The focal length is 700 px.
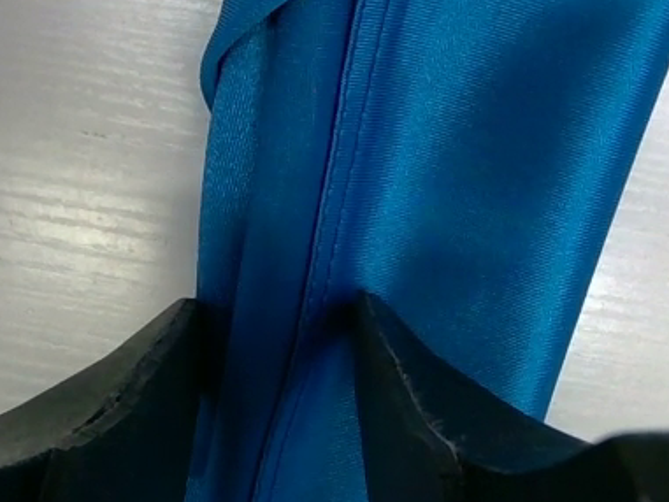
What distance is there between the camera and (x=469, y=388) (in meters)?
0.095

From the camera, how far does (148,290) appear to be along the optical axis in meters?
0.153

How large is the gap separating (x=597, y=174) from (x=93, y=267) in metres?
0.109

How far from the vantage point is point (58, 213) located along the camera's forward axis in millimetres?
146

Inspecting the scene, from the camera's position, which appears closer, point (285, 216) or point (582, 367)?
point (285, 216)

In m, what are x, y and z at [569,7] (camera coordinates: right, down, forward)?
(0.046, -0.048, 0.136)

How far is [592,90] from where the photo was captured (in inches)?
5.54

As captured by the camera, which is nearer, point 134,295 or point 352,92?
point 352,92

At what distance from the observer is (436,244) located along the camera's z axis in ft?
0.484

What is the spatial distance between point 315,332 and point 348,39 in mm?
60

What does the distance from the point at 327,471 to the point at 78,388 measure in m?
0.079

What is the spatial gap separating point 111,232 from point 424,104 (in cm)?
7.1

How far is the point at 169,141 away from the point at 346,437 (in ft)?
0.248

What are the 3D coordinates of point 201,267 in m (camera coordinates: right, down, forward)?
(-0.028, 0.003, 0.145)

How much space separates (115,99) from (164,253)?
35mm

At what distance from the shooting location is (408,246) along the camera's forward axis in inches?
5.77

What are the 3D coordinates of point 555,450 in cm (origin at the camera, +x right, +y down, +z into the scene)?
(2.2, 2.0, 7.1)

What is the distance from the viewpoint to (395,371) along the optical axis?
4.02 inches

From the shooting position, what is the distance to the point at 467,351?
15.6cm

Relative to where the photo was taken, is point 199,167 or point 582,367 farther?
point 582,367

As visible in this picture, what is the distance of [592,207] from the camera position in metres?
0.148
